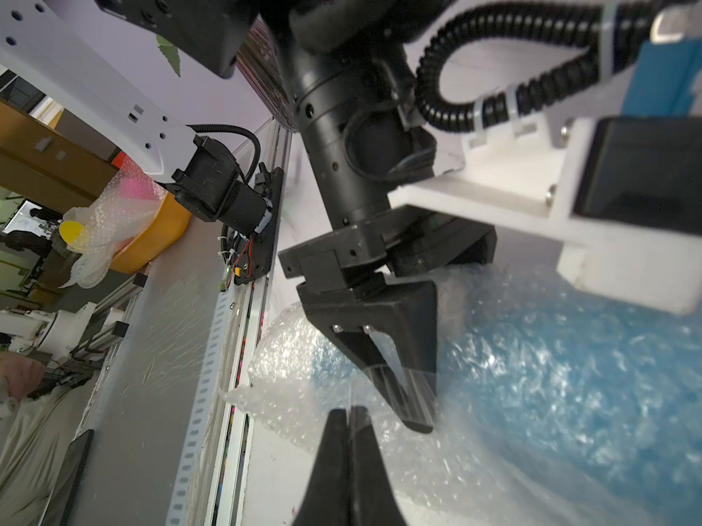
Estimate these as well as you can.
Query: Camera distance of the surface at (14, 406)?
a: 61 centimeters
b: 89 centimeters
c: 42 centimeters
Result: a
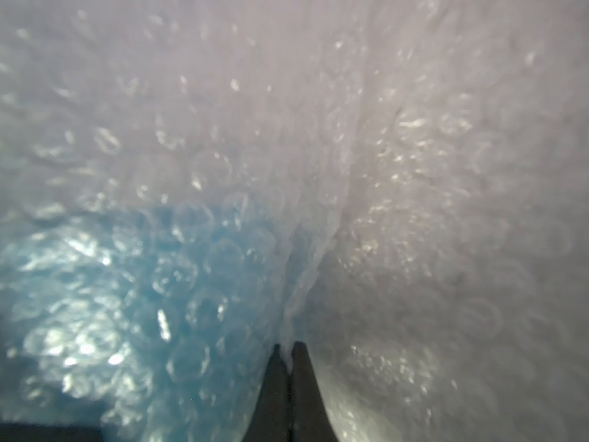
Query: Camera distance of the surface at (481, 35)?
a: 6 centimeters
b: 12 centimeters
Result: a
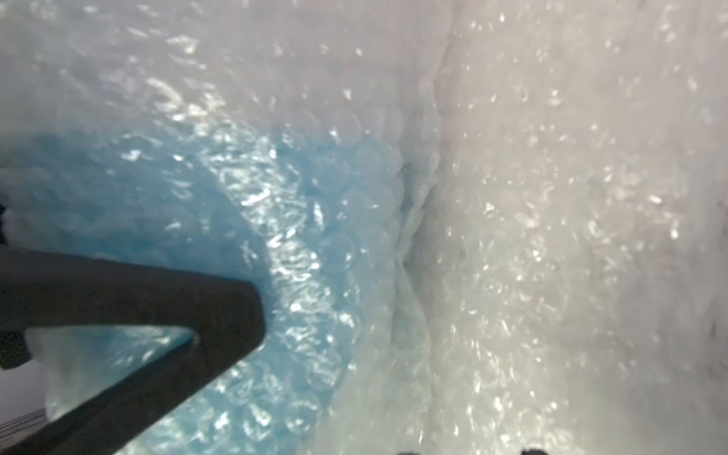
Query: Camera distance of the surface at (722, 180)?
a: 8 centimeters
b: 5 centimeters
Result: a
